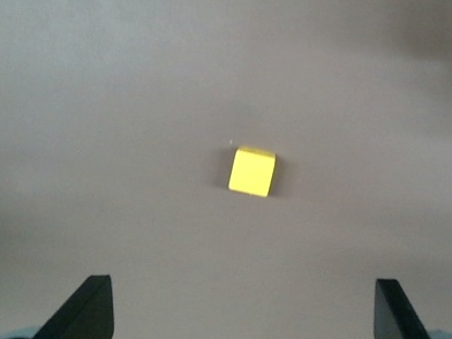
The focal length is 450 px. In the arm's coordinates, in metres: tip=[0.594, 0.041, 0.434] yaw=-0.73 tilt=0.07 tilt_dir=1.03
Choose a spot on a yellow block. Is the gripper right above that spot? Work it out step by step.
Yellow block: at (251, 173)
Where the gripper would land: (269, 162)
Error right in the image ≈ -0.021 m
Error up in the image ≈ -0.014 m
Image right, in the arm's axes = (cos(yaw), sin(yaw)) = (cos(-0.73), sin(-0.73)) = (0.745, -0.667)
Image up, in the arm's axes = (-sin(yaw), cos(yaw)) = (0.667, 0.745)
Move = error right · image right + error up · image up = -0.021 · (0.745, -0.667) + (-0.014) · (0.667, 0.745) = (-0.025, 0.004) m
Goal = tip + move = (0.594, 0.041) + (-0.025, 0.004) = (0.569, 0.045) m
Distance to move = √((-0.025)² + 0.004²) = 0.025 m
Lined up (within 0.02 m)? 0.025 ≥ 0.02, so no
